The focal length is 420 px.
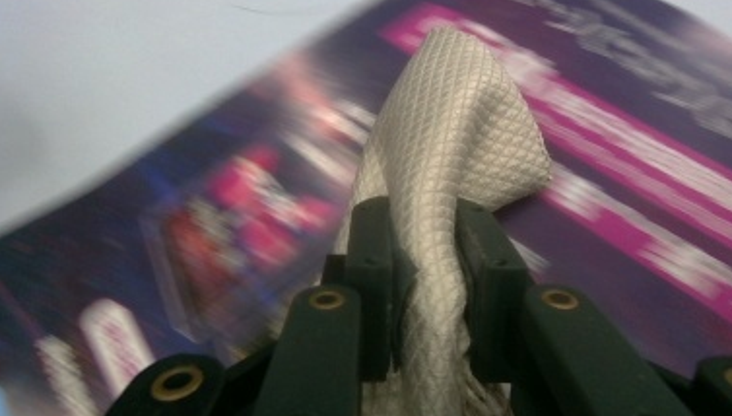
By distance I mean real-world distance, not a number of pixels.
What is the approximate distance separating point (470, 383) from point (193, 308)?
0.077 meters

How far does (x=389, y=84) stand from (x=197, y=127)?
6.6cm

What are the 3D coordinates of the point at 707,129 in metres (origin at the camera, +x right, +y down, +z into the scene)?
(0.102, -0.024, 0.123)

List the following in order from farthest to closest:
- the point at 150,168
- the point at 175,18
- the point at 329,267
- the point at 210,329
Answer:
1. the point at 175,18
2. the point at 150,168
3. the point at 210,329
4. the point at 329,267

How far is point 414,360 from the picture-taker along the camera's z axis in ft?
0.244

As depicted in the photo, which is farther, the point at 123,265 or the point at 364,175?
the point at 123,265

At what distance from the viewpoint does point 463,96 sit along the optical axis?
3.50 inches

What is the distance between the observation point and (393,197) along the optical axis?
0.089 metres

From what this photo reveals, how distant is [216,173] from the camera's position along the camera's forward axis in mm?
134

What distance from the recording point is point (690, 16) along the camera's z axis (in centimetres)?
14.1

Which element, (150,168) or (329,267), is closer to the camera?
(329,267)

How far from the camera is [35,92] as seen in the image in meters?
0.172

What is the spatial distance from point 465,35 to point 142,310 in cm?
11.0

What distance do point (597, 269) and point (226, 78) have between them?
0.469 feet

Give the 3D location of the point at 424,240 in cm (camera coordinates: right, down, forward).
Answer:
(1.1, 0.6, 8.0)

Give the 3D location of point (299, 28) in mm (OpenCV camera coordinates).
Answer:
(-27, -74, 172)

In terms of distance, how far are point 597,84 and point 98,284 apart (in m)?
0.163

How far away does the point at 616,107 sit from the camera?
0.424ft

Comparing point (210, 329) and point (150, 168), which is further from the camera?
point (150, 168)

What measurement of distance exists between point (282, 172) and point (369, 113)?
0.112 feet

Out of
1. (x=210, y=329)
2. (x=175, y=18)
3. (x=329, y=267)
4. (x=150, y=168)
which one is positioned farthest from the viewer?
(x=175, y=18)

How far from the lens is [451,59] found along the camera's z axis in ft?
0.315

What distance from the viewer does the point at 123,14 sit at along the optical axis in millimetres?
189
